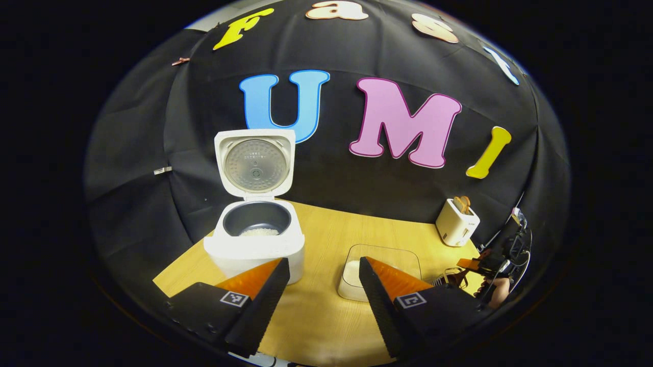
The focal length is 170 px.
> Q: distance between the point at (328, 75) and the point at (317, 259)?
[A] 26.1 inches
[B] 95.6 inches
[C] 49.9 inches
[A] 26.1 inches
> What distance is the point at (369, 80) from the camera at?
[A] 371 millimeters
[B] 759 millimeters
[A] 371 millimeters
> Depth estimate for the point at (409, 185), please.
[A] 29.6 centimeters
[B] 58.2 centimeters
[B] 58.2 centimeters
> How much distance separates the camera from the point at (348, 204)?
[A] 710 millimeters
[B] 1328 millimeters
[A] 710 millimeters
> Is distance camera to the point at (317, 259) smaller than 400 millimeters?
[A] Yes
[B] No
[B] No
